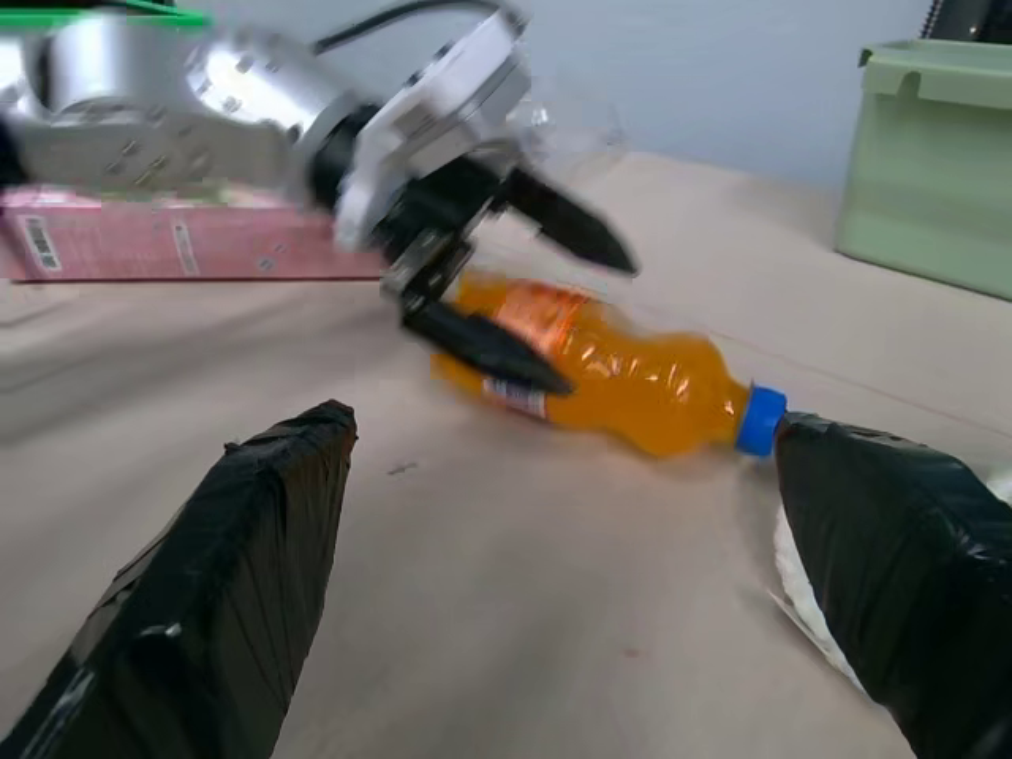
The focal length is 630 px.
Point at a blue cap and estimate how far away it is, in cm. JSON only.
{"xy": [767, 404], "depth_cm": 25.0}
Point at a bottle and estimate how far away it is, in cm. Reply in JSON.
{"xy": [658, 391], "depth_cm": 25.4}
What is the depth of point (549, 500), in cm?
23.9
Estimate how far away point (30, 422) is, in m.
0.267
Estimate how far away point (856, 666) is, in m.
0.076
